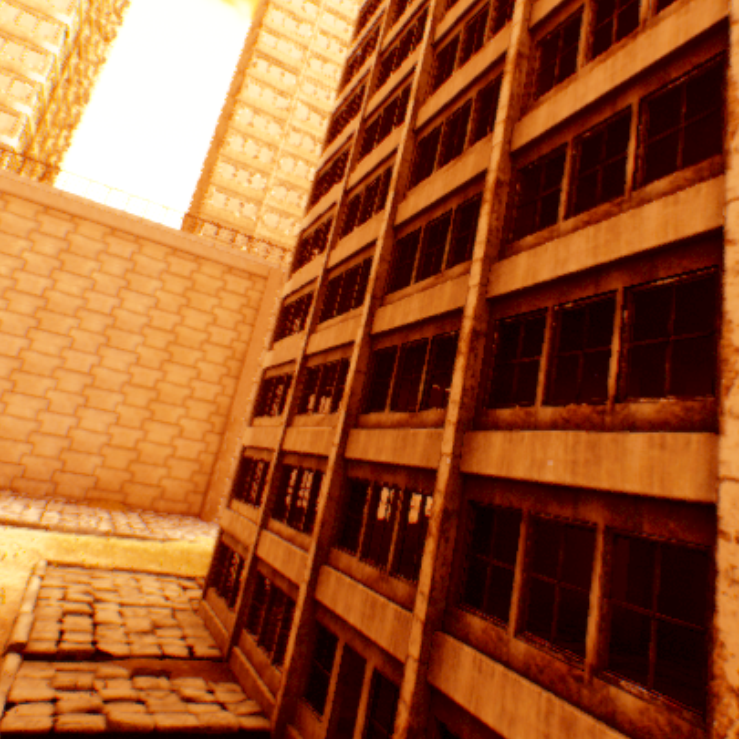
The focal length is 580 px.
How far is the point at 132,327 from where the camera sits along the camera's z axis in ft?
134

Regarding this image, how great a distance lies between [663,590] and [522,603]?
5.19 metres

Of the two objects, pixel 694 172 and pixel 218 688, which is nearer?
pixel 694 172

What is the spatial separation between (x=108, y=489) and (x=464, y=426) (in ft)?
116

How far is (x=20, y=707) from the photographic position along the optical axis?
42.0ft

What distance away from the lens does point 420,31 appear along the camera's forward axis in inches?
725

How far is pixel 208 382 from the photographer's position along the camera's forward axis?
4267cm

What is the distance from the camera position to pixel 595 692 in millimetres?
6568

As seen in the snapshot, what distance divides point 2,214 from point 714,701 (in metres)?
43.9

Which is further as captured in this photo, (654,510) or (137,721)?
(137,721)

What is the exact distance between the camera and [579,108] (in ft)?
29.5

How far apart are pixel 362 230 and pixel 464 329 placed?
821cm

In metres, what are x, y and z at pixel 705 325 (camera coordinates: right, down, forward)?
(6.02, -0.80, 9.89)

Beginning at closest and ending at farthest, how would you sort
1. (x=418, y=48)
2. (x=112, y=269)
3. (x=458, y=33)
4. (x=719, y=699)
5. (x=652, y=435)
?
(x=719, y=699), (x=652, y=435), (x=458, y=33), (x=418, y=48), (x=112, y=269)

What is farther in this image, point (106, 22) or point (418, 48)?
point (106, 22)

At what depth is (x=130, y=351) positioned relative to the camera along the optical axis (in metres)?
40.7

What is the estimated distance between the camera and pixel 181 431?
41762 mm

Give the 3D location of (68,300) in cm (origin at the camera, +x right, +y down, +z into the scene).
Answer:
(-1919, -477, 3942)

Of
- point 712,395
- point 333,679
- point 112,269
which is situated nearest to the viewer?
point 712,395

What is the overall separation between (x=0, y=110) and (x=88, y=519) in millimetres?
34419

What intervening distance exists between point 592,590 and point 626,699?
1.08 meters

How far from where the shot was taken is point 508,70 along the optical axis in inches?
441

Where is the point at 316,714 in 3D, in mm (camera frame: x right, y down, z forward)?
(-944, 6671, 12551)
